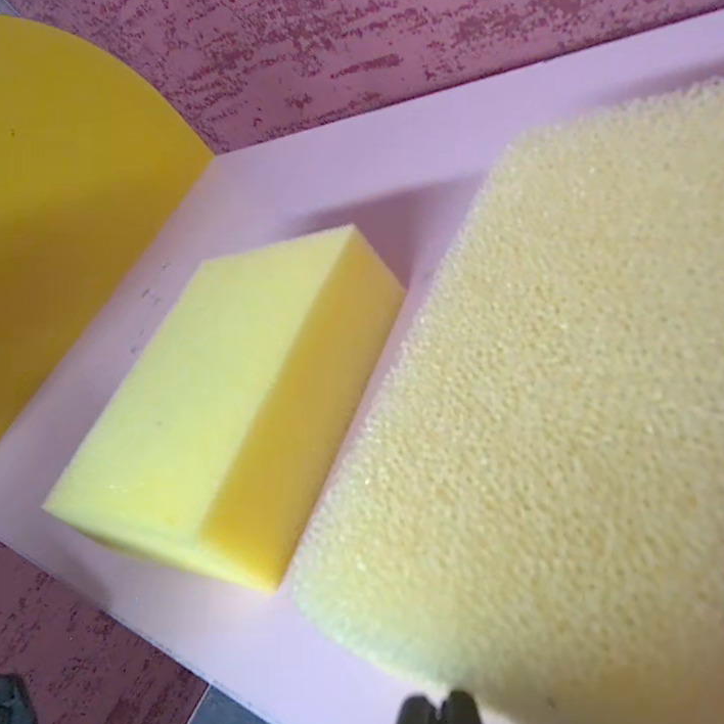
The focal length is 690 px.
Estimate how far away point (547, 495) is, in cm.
9.9
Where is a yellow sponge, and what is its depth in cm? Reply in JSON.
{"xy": [544, 551], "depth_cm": 9.4}
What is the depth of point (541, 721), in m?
0.086
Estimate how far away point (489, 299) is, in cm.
13.2
